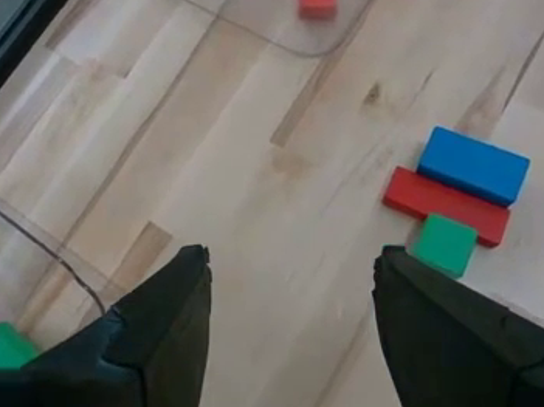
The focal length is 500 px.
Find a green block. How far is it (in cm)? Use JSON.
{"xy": [448, 239], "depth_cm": 29.7}
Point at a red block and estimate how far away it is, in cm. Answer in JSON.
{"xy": [417, 195], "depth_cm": 32.0}
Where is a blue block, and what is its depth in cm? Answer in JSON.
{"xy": [462, 161], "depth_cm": 30.9}
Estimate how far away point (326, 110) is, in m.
0.37
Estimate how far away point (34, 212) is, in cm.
38.4
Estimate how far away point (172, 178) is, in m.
0.37
